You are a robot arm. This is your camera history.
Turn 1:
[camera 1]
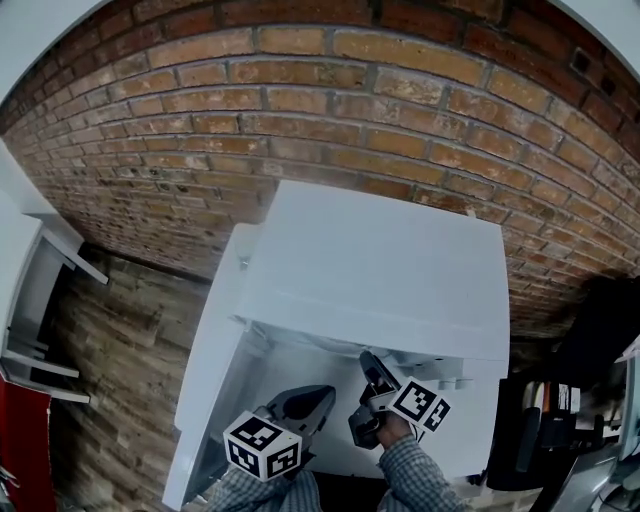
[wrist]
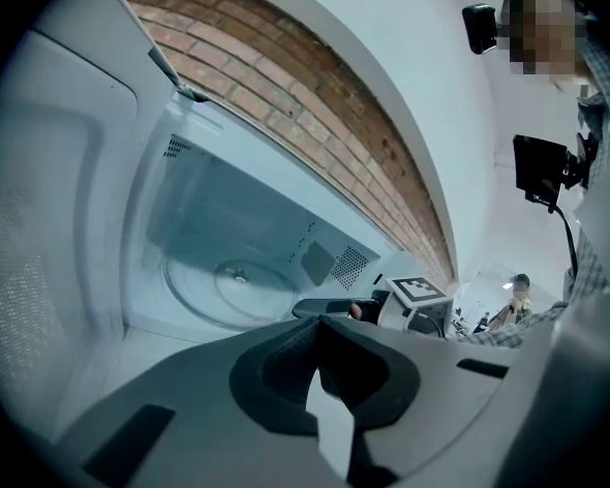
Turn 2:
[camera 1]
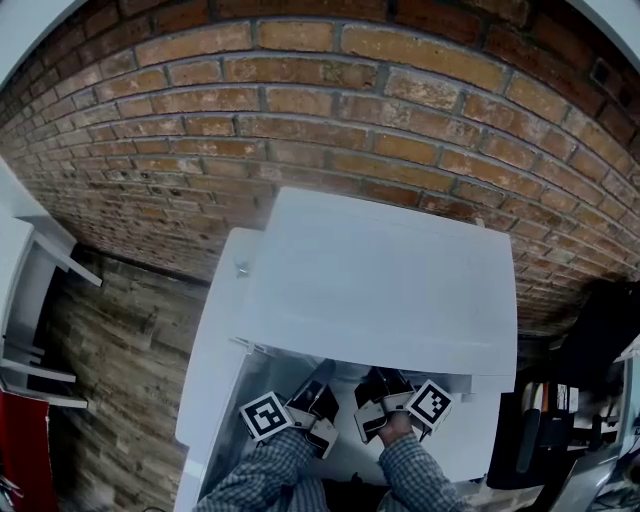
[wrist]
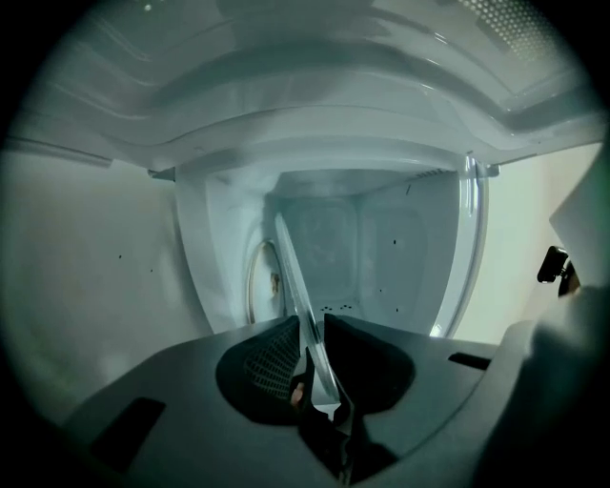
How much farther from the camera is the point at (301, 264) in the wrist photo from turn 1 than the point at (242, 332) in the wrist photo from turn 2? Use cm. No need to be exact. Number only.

33

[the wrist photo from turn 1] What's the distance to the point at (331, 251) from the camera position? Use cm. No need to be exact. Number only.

33

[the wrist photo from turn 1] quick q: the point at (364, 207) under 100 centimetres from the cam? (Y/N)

Y

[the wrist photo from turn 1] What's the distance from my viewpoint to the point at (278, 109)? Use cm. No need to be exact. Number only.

33

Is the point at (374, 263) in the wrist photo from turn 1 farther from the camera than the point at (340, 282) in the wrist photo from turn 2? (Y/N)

N

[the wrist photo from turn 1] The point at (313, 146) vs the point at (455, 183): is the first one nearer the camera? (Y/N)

Y

